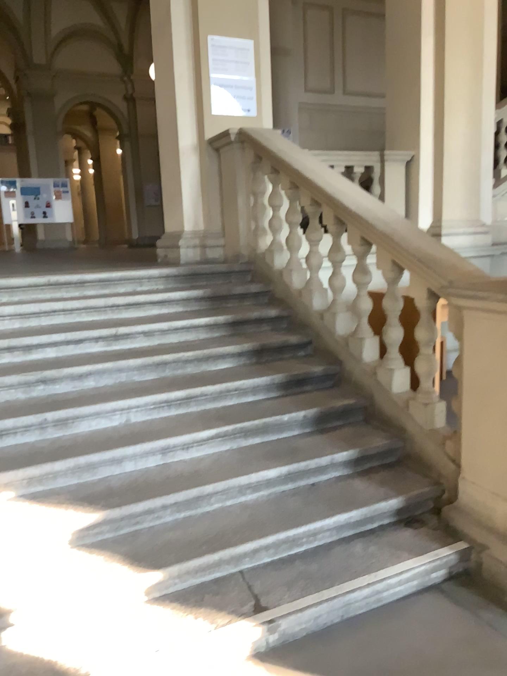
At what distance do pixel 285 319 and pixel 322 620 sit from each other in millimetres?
2184

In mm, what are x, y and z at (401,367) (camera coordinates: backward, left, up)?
(-3070, -811, -199)

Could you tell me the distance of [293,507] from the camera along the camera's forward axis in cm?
262

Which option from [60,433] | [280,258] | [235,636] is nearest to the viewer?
[235,636]

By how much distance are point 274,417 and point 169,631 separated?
1343mm

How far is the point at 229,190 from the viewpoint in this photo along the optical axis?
464 cm

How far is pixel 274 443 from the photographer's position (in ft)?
9.79

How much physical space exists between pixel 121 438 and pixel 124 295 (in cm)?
137

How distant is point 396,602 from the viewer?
2385 mm

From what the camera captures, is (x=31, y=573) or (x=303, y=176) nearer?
(x=31, y=573)

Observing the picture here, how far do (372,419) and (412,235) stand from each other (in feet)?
3.54

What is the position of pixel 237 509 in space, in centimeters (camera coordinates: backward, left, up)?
(-259, 7, -82)

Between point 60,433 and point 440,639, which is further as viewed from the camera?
point 60,433

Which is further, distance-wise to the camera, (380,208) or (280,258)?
(280,258)

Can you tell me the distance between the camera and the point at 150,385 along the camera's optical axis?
3.19 m

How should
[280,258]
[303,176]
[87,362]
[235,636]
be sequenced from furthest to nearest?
[280,258] → [303,176] → [87,362] → [235,636]

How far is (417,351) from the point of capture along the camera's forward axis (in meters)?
2.96

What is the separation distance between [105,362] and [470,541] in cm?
214

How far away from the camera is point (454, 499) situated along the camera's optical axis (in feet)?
8.79

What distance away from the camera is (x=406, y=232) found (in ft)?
9.73

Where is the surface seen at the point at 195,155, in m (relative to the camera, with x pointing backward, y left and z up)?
(-4.91, 0.50, 1.52)

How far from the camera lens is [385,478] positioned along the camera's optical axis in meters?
2.89

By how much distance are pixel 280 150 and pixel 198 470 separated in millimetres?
2278
